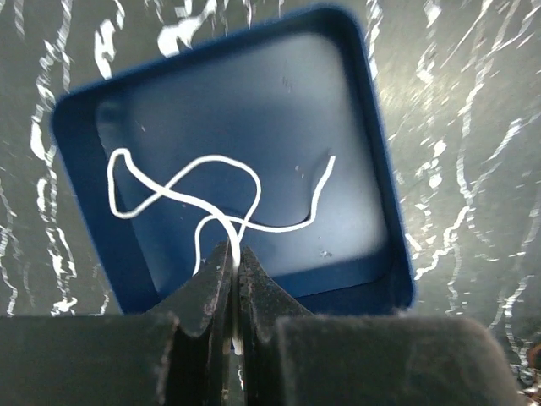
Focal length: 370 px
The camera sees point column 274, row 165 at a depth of 26 centimetres.
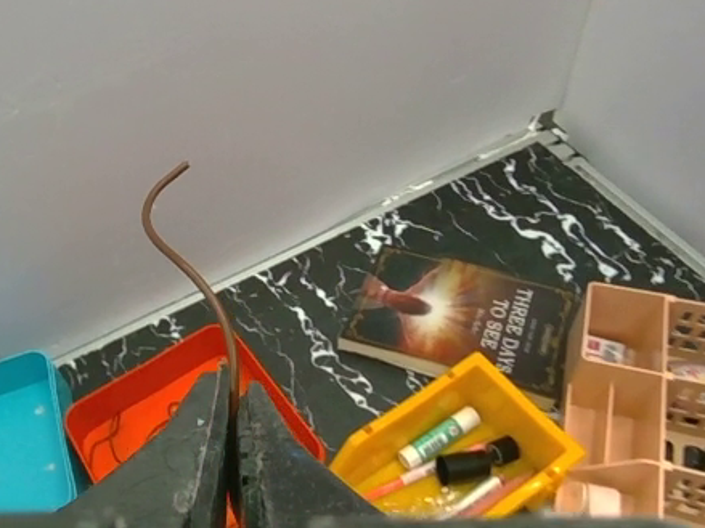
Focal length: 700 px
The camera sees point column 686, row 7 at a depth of 73 centimetres.
